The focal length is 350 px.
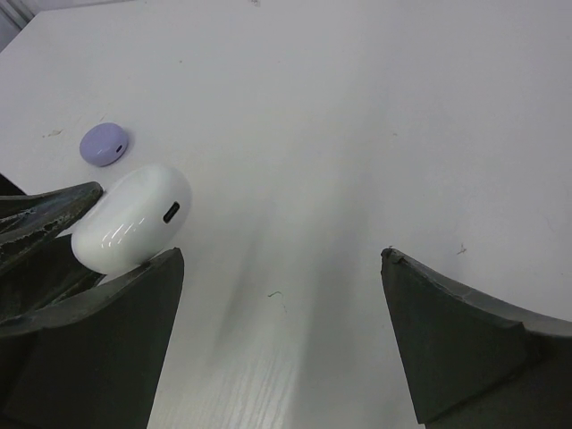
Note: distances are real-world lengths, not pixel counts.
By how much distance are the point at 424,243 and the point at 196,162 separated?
0.208 metres

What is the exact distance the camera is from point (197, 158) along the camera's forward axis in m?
0.323

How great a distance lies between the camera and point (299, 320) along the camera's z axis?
224 mm

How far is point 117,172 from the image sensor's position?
344 mm

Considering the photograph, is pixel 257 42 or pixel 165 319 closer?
pixel 165 319

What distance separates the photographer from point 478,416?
0.079 metres

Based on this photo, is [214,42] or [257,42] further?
[214,42]

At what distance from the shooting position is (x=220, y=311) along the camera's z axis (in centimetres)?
24.2

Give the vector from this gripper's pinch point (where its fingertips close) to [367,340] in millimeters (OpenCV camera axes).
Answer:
(51, 57, 58)

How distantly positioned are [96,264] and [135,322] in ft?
0.109

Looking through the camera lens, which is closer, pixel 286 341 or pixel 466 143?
pixel 286 341

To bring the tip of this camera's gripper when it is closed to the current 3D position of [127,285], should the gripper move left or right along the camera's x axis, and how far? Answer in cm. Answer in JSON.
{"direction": "left", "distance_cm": 4.4}

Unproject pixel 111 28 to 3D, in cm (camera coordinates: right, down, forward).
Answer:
(-25.6, -27.5, 50.6)

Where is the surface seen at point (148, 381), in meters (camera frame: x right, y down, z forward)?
(-0.044, 0.053, 0.111)

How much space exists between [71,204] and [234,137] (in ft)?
0.680

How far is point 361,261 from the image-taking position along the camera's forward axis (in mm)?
232

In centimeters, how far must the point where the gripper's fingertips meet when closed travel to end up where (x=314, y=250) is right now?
9.9

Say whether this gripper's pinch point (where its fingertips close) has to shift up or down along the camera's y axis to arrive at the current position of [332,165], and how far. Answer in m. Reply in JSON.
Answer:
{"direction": "up", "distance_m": 0.056}

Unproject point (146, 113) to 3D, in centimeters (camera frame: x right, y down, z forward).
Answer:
(-15.3, -11.3, 38.1)

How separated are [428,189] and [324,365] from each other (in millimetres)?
138

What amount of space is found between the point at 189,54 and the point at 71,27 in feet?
0.913

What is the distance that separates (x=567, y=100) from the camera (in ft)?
0.819

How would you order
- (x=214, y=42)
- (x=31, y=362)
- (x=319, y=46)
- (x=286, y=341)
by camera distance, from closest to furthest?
1. (x=31, y=362)
2. (x=286, y=341)
3. (x=319, y=46)
4. (x=214, y=42)

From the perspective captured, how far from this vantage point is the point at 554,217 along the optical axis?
0.213 metres

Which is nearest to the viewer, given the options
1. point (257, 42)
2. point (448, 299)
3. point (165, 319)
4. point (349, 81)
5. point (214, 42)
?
point (448, 299)

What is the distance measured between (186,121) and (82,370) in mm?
313

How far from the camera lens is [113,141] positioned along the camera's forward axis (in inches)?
13.51
